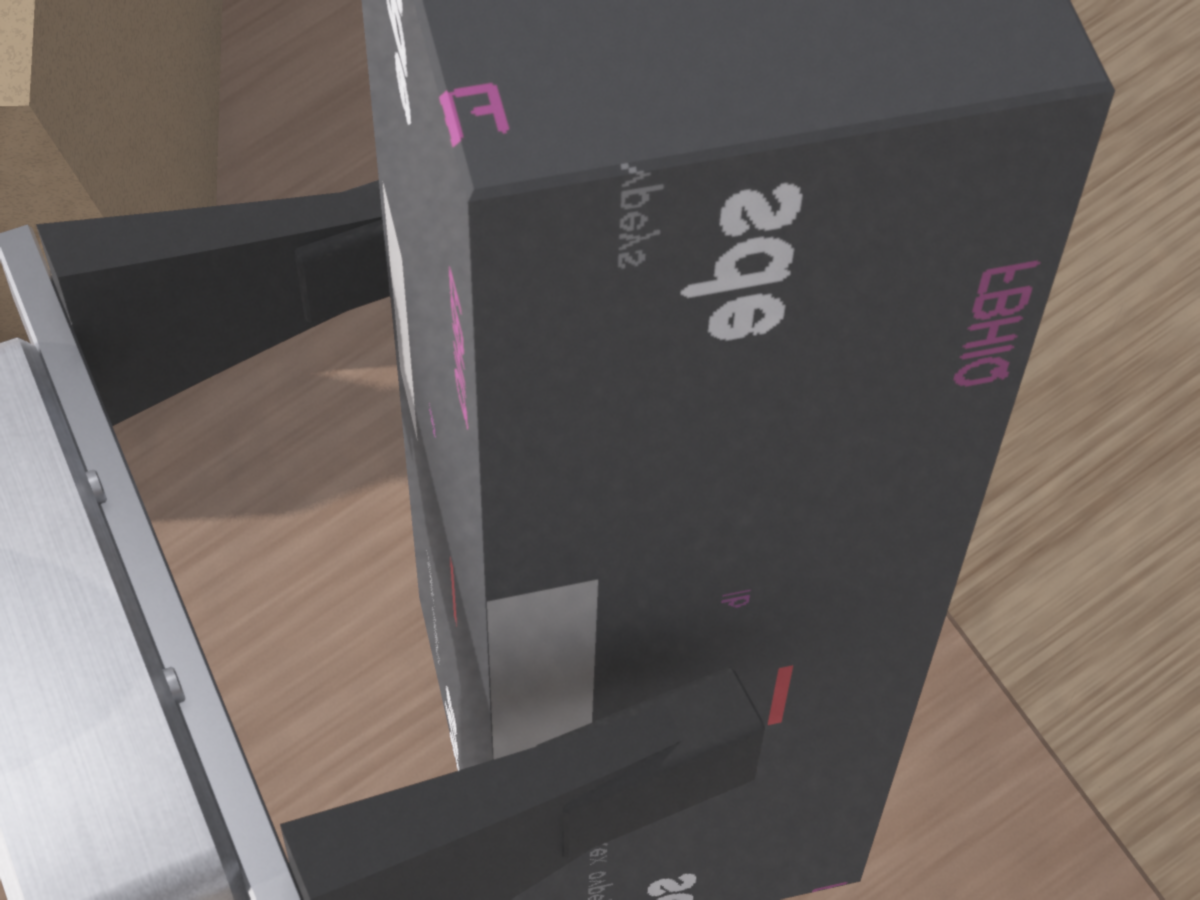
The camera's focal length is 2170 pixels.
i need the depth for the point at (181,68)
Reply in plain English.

About 27 inches.

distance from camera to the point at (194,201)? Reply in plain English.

27 inches, roughly.

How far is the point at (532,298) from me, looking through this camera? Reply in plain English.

Roughly 9 inches.

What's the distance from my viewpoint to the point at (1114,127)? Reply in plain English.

Around 68 inches.

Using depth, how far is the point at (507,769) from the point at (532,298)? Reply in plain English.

The distance is about 3 inches.

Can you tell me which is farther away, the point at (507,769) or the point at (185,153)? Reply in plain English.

The more distant is the point at (185,153).

